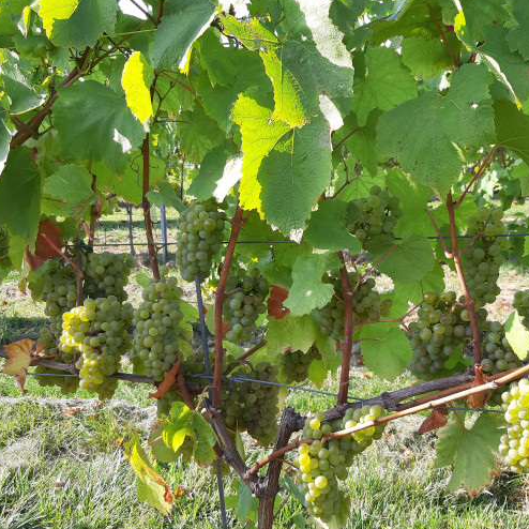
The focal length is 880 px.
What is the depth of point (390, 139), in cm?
93.1
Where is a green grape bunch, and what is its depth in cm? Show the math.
Pixel: (333, 462)
Edge pixels: (316, 517), (350, 408)
Size in the image = sqrt((350 - 316)^2 + (517 - 408)^2) = 114 px
True size: about 14.1 cm
Distance = focal length * true size / size in the image = 880 * 14.1 / 114 = 108.8 cm
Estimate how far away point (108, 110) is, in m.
1.079
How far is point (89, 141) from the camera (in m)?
1.088
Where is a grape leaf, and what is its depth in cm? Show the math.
Pixel: (440, 127)
Edge pixels: (401, 163), (489, 81)
Size in the image = sqrt((489 - 401)^2 + (163 - 81)^2) = 120 px
True size: about 12.5 cm
Distance = focal length * true size / size in the image = 880 * 12.5 / 120 = 91.7 cm
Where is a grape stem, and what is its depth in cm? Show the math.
Pixel: (218, 361)
Edge pixels: (236, 209), (253, 492)
Size in the image = sqrt((253 - 236)^2 + (492 - 209)^2) = 284 px
True size: about 39.3 cm
Distance = focal length * true size / size in the image = 880 * 39.3 / 284 = 121.8 cm
